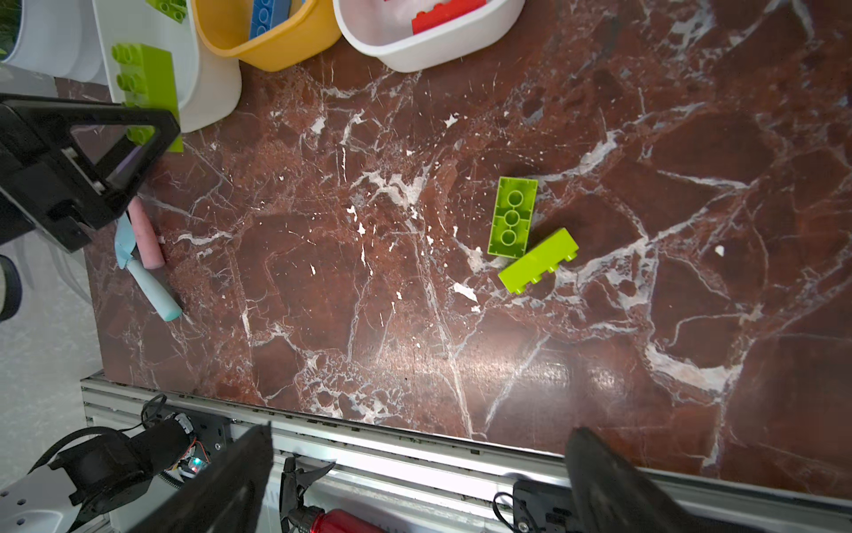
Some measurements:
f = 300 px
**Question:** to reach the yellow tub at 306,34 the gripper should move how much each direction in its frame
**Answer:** Left by 4.0in, up by 5.8in, forward by 11.6in.

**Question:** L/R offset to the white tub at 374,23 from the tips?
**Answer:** Left by 1.4in.

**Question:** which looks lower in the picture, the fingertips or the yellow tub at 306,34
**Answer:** The fingertips.

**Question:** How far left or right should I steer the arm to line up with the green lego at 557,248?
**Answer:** Right by 4.7in.

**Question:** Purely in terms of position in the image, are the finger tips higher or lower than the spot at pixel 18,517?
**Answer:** Higher.

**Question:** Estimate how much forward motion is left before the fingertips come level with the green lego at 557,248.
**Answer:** Approx. 6.3in.

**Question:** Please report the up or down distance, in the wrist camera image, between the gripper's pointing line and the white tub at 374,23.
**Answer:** Up by 6.1in.

